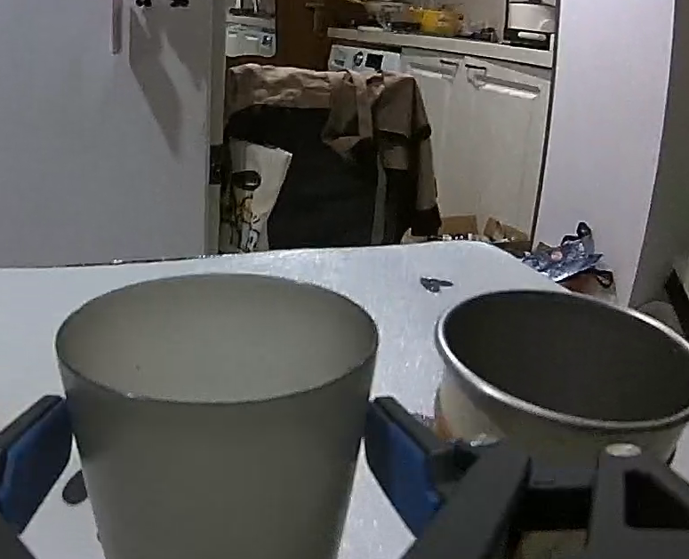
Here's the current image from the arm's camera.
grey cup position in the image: (217, 428)
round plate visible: NO
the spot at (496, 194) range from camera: 2108 millimetres
